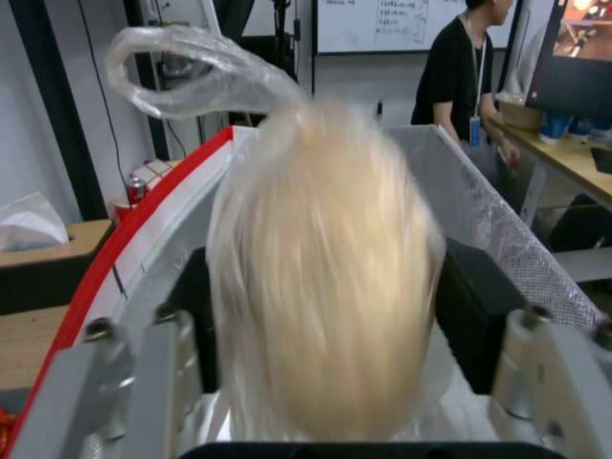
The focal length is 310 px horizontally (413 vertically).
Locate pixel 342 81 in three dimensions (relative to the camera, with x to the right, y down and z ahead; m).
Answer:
(0.284, -0.930, 2.560)

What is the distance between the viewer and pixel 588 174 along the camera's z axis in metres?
0.92

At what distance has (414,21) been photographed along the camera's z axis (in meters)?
2.25

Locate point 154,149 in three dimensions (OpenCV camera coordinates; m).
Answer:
(-0.609, -0.242, 1.219)

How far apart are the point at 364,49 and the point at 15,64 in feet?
6.82

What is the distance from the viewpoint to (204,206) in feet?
0.84

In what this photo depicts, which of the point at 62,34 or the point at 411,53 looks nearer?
the point at 62,34

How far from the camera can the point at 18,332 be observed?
0.53m

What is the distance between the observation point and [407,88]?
8.636 feet

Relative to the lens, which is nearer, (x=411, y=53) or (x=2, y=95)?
(x=2, y=95)

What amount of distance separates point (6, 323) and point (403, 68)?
8.734ft

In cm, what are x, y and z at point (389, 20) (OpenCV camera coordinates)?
(58.9, -114.1, 222.7)

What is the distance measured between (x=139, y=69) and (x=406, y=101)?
2198 mm

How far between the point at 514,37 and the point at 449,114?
149.7 centimetres

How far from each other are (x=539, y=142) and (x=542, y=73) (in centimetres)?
17.8

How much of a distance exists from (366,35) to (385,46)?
0.16 metres

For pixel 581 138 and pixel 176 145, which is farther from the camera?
pixel 176 145

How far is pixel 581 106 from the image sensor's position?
98.1 cm

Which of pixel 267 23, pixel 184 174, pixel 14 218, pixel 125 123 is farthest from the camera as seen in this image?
pixel 267 23

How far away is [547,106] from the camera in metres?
1.05

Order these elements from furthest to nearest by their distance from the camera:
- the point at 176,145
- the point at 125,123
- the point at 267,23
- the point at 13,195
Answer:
the point at 267,23 → the point at 176,145 → the point at 125,123 → the point at 13,195

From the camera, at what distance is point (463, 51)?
1.48 meters

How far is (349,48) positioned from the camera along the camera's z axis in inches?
89.56
